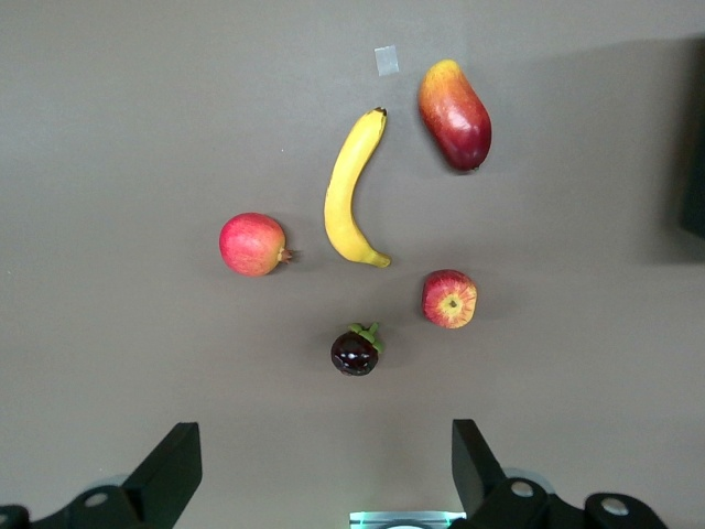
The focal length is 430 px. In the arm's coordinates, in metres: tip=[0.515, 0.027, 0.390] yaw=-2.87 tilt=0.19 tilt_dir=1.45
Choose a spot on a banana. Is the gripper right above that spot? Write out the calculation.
Banana: at (346, 237)
Going straight down, the gripper lands at: (370, 236)
Offset right in the picture ≈ -0.028 m
Offset up in the picture ≈ 0.005 m
Picture right, in the arm's axes = (cos(yaw), sin(yaw)) = (cos(-2.87), sin(-2.87)) = (-0.963, -0.268)
Picture up, in the arm's axes = (-sin(yaw), cos(yaw)) = (0.268, -0.963)
Move = offset right × picture right + offset up × picture up = -0.028 × (-0.963, -0.268) + 0.005 × (0.268, -0.963) = (0.028, 0.003) m
Goal = tip + move = (0.515, 0.027) + (0.028, 0.003) = (0.543, 0.030) m
Distance to move = √(0.028² + 0.003²) = 0.028 m
Lined up (within 0.02 m)? 0.028 ≥ 0.02, so no
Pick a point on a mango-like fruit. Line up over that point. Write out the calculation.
Mango-like fruit: at (454, 112)
Going straight down, the gripper lands at: (370, 236)
Offset right in the picture ≈ 0.093 m
Offset up in the picture ≈ 0.143 m
Picture right, in the arm's axes = (cos(yaw), sin(yaw)) = (cos(-2.87), sin(-2.87)) = (-0.963, -0.268)
Picture up, in the arm's axes = (-sin(yaw), cos(yaw)) = (0.268, -0.963)
Move = offset right × picture right + offset up × picture up = 0.093 × (-0.963, -0.268) + 0.143 × (0.268, -0.963) = (-0.051, -0.163) m
Goal = tip + move = (0.515, 0.027) + (-0.051, -0.163) = (0.464, -0.136) m
Distance to move = √((-0.051)² + (-0.163)²) = 0.171 m
Already lined up (within 0.02 m)? 0.171 ≥ 0.02, so no
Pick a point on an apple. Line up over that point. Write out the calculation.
Apple: at (448, 298)
Going straight down, the gripper lands at: (370, 236)
Offset right in the picture ≈ 0.093 m
Offset up in the picture ≈ -0.062 m
Picture right, in the arm's axes = (cos(yaw), sin(yaw)) = (cos(-2.87), sin(-2.87)) = (-0.963, -0.268)
Picture up, in the arm's axes = (-sin(yaw), cos(yaw)) = (0.268, -0.963)
Move = offset right × picture right + offset up × picture up = 0.093 × (-0.963, -0.268) + (-0.062) × (0.268, -0.963) = (-0.106, 0.035) m
Goal = tip + move = (0.515, 0.027) + (-0.106, 0.035) = (0.409, 0.062) m
Distance to move = √((-0.106)² + 0.035²) = 0.112 m
Already lined up (within 0.02 m)? 0.112 ≥ 0.02, so no
